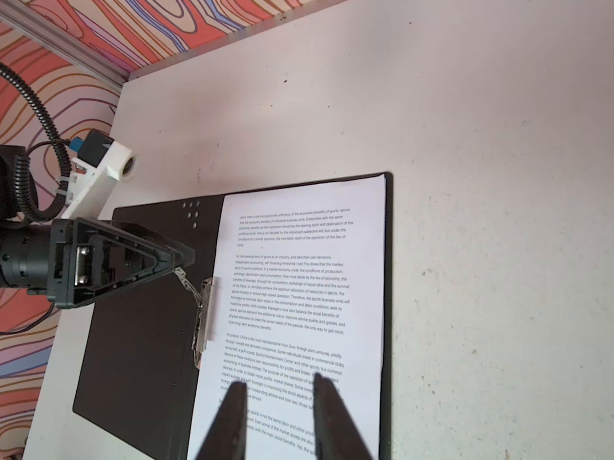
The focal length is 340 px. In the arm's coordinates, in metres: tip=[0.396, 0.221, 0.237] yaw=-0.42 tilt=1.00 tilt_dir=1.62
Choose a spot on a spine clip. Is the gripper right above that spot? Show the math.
Spine clip: at (204, 318)
Where the gripper would land: (435, 366)
Error right in the picture ~ -0.250 m
Error up in the picture ~ 0.046 m
Picture right, in the arm's axes = (cos(yaw), sin(yaw)) = (cos(-0.42), sin(-0.42)) = (0.913, -0.408)
Picture up, in the arm's axes = (-sin(yaw), cos(yaw)) = (0.408, 0.913)
Move = error right * picture right + error up * picture up = -0.250 * (0.913, -0.408) + 0.046 * (0.408, 0.913) = (-0.209, 0.144) m
Target = tip + move = (0.396, 0.221) + (-0.209, 0.144) = (0.187, 0.365) m
Length of the move = sqrt((-0.209)**2 + 0.144**2) = 0.254 m
Lined up (within 0.02 m)? 0.254 >= 0.02, so no
